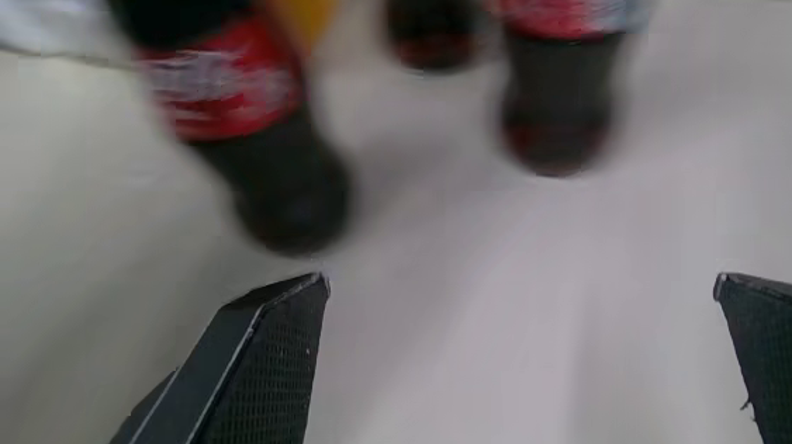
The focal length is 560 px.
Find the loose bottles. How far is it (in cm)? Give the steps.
Pixel: (242, 106)
Endpoints: (159, 107), (292, 42)
Apparent size = √((292 − 159)² + (107 − 42)²) = 148 px
Real size ≈ 4.7 cm
Depth = focal length × real size ÷ apparent size = 560 × 4.7 ÷ 148 = 17.8 cm
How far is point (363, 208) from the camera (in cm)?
26.3
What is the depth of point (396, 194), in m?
0.266
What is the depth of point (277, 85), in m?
0.179
